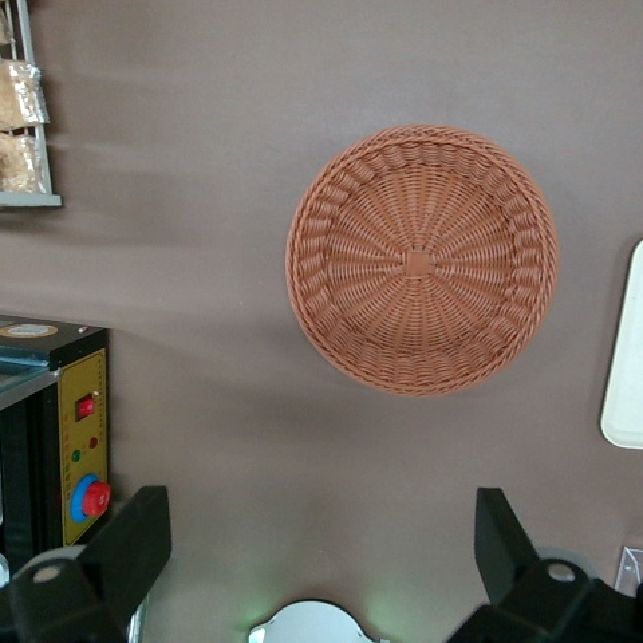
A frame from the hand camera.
Prompt: If the basket at pixel x=422, y=247 were dragged vertically to the bottom of the photo, would the bottom-right quarter contain it?
Response: Yes

Prompt: For a narrow frame that holds only half the photo, left or right, which half should go in so the part of the basket at pixel x=422, y=247 is excluded?
Response: Left

